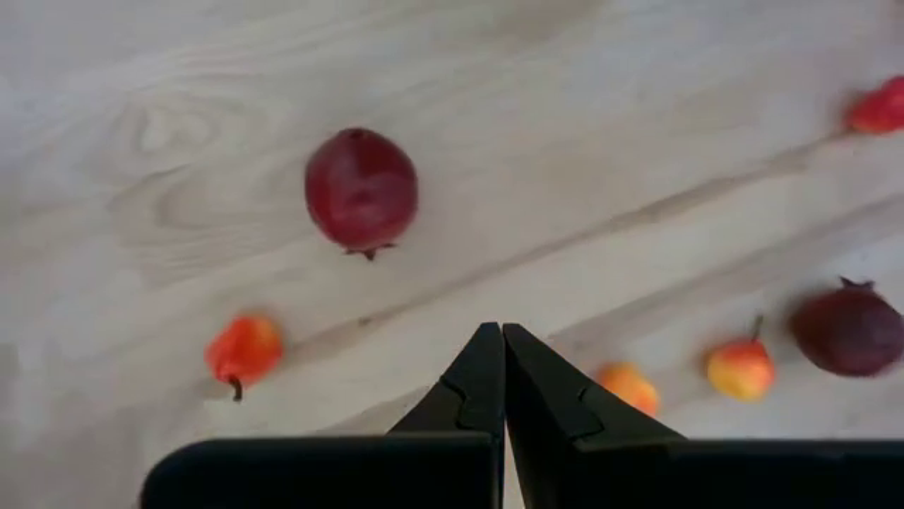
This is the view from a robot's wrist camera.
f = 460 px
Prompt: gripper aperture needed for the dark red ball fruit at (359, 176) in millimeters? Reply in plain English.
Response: The dark red ball fruit at (359, 176) has a width of 45 millimeters.

